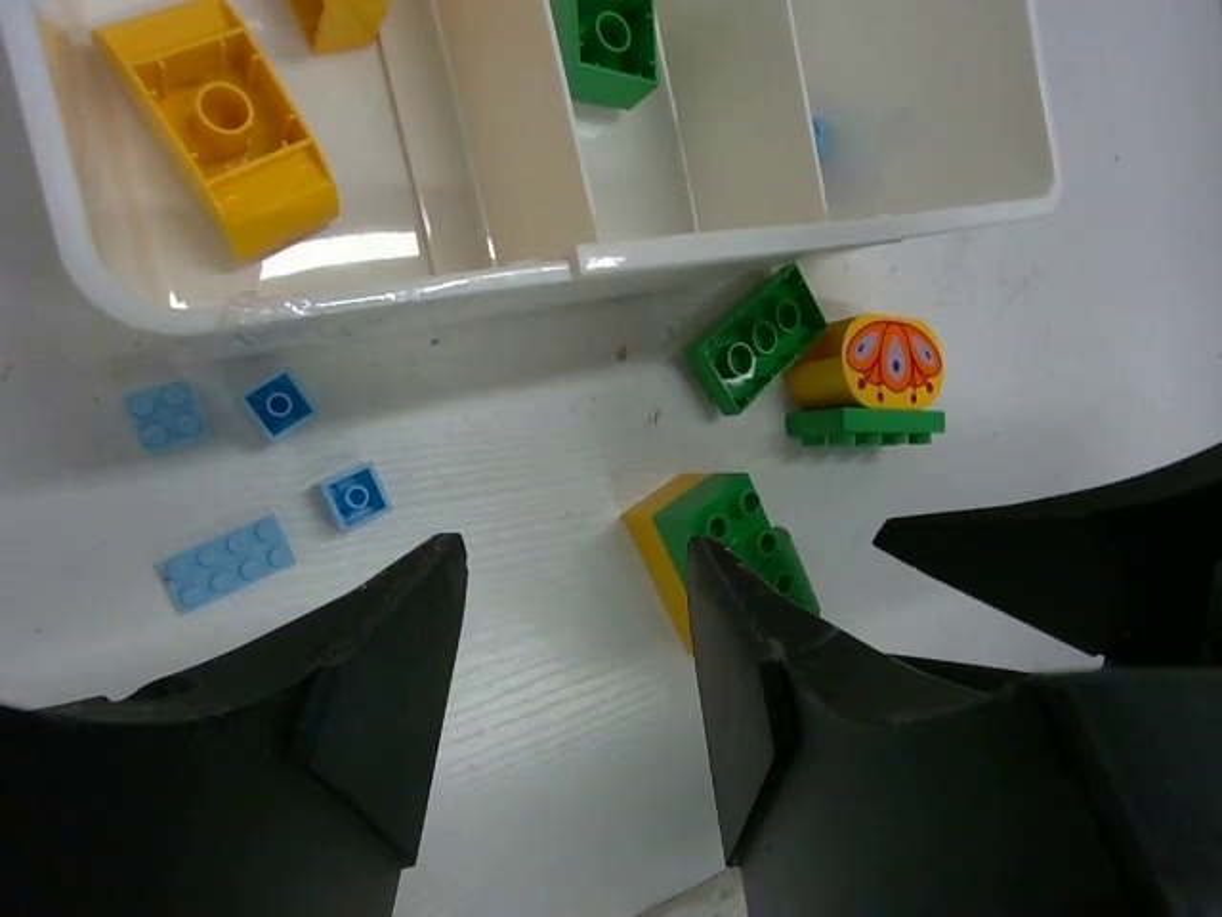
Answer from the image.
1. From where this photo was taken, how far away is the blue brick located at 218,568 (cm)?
20.3 centimetres
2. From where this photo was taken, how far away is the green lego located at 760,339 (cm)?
30.1 centimetres
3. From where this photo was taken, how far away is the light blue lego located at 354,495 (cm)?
21.6 centimetres
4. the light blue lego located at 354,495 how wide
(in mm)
16 millimetres
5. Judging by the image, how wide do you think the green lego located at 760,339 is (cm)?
3.2 centimetres
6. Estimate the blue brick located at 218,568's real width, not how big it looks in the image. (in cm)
1.5 centimetres
